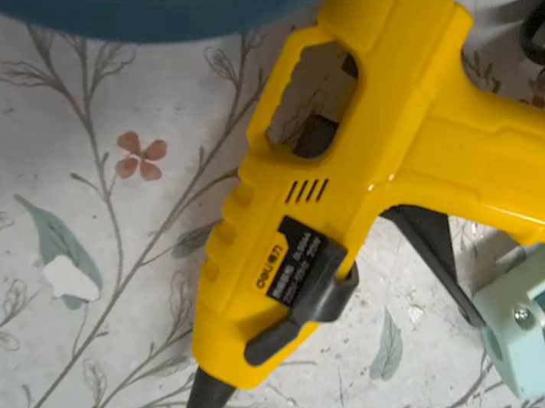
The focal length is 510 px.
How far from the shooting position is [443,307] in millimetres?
163

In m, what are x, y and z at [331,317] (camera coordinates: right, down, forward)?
(0.014, 0.025, 0.124)

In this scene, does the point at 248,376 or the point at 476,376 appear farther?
the point at 476,376

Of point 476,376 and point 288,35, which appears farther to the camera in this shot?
point 476,376

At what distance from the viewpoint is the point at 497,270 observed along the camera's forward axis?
159 mm

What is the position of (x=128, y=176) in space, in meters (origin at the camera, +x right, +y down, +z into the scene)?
(-0.038, -0.007, 0.141)

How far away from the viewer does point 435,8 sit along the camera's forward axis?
0.338 ft

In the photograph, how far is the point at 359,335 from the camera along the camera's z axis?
0.16 metres

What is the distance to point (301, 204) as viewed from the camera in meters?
0.12

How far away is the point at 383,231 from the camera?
0.15 m

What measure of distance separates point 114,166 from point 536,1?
120 millimetres

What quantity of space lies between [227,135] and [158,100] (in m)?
0.02

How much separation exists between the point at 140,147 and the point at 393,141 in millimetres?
67

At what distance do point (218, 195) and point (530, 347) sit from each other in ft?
0.32

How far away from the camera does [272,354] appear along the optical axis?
12.8 cm

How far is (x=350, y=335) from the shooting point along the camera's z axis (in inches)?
6.46

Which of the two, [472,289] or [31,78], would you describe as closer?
[31,78]

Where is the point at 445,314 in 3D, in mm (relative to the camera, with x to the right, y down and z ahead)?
(56, 33, 163)

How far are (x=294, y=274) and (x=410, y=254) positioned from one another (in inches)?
1.90

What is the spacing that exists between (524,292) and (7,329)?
148mm

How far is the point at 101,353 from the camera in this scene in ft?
0.53
